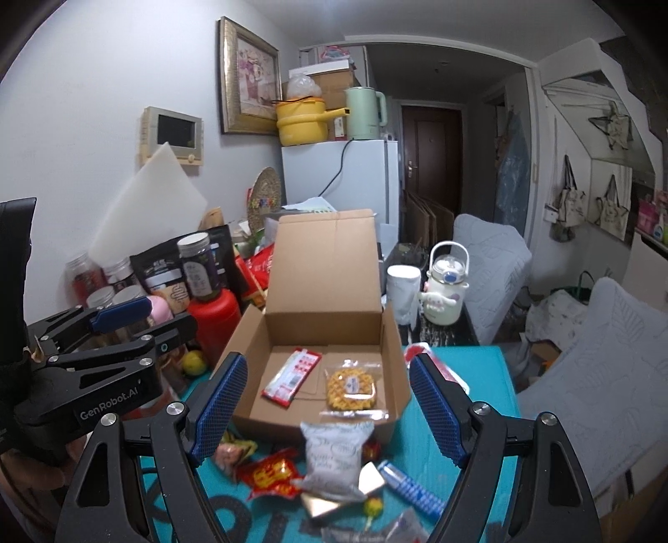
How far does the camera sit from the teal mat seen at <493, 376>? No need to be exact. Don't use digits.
Fifteen inches.
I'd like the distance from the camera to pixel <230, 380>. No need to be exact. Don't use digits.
Four inches.
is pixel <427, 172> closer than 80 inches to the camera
No.
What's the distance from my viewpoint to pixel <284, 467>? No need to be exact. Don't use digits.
Eleven inches.
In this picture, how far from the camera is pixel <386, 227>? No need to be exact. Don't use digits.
Thirty-two inches.
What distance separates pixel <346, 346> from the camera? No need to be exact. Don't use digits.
Twenty inches.
